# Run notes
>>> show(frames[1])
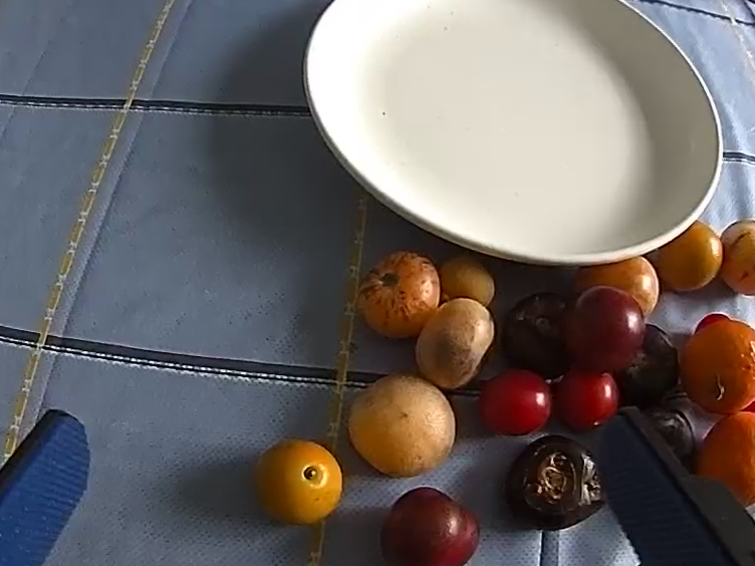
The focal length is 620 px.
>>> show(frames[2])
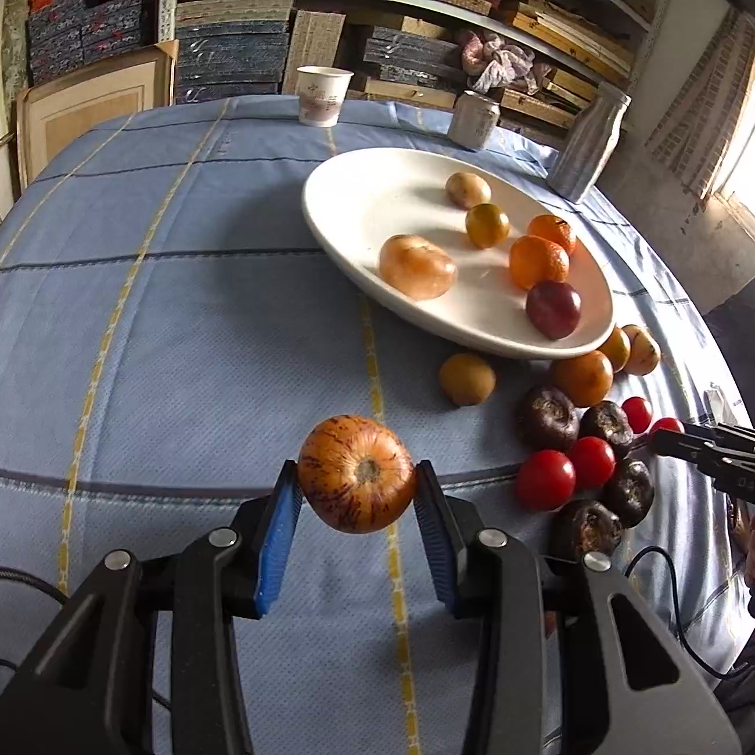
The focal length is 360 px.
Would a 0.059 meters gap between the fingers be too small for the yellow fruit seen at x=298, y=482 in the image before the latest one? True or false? false
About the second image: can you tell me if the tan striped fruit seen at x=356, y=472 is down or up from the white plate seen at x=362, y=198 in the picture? down
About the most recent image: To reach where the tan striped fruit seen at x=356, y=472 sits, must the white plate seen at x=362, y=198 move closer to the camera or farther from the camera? closer
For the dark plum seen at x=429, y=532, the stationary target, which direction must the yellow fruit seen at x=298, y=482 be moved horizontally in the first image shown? right
